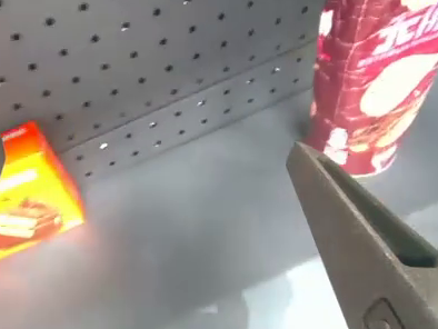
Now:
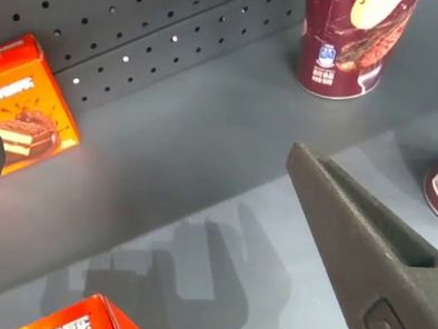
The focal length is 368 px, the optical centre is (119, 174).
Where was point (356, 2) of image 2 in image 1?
[366, 92]
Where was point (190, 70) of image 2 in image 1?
[197, 140]
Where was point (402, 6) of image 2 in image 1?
[416, 92]
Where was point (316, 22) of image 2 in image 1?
[325, 108]
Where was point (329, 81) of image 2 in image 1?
[342, 161]
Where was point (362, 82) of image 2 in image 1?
[377, 161]
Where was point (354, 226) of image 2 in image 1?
on the gripper
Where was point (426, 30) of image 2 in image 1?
out of view
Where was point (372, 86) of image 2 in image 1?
[388, 163]
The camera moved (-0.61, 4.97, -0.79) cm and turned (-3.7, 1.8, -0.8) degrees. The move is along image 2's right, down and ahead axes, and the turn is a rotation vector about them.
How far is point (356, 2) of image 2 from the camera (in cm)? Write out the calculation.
Same point in image 1: (366, 92)
Lens distortion: small
With the camera's turn undone = (366, 92) rotated by (3.7, -1.8, 0.8) degrees = (355, 72)
Shift in y = 72 - 2 = 70 px
Pixels from centre = 72 - 174 = -102 px
Depth = (focal length * move down - pixels from centre * move ahead) / shift = (368 * 4.97 - (-102) * (-0.79)) / 70 = (1828.96 - 80.58) / 70 = 1748.38 / 70 = 25.0 cm
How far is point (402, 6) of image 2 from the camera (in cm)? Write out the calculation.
Same point in image 1: (416, 92)
Lens distortion: small
With the camera's turn undone = (416, 92) rotated by (3.7, -1.8, 0.8) degrees = (403, 73)
Shift in y = 73 - 6 = 67 px
Pixels from centre = 73 - 174 = -101 px
Depth = (focal length * move down - pixels from centre * move ahead) / shift = (368 * 4.97 - (-101) * (-0.79)) / 67 = (1828.96 - 79.79) / 67 = 1749.17 / 67 = 26.1 cm
